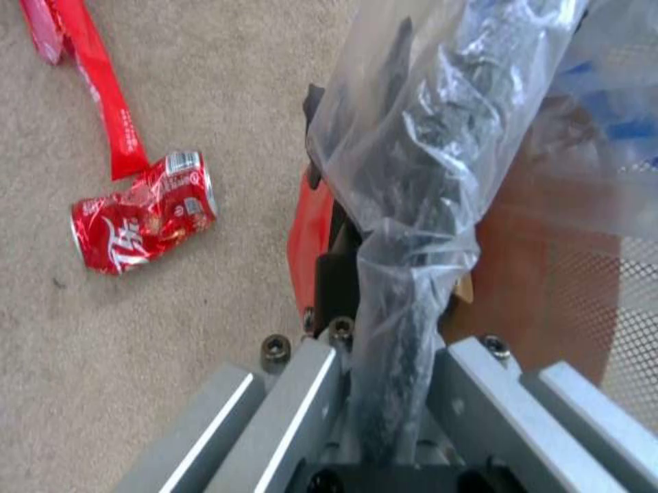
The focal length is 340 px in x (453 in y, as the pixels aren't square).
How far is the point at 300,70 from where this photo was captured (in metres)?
0.432

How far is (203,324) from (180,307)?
0.029 metres

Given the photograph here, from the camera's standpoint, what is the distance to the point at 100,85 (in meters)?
0.326

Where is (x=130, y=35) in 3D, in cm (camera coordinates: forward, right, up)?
(36.1, -21.7, 16.9)

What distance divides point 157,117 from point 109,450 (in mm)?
269

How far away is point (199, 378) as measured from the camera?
374 mm

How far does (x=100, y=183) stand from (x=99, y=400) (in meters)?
0.168

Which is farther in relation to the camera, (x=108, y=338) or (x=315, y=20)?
(x=315, y=20)

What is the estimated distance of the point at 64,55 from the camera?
1.108 ft

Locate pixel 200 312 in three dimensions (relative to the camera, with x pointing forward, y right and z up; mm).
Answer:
(377, -146, -59)

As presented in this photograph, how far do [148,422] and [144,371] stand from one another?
4.1 cm

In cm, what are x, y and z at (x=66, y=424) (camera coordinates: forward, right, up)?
(32.8, -26.1, -13.6)

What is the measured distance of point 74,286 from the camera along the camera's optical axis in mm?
335

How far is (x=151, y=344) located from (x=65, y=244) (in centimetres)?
11.3

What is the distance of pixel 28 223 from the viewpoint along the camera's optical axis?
32.3cm

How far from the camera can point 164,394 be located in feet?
1.183

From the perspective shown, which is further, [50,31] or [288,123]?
[288,123]

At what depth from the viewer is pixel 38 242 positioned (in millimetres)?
325

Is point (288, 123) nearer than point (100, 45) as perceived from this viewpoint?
No

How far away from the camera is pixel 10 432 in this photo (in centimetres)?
31.2

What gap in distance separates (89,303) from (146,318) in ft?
0.178
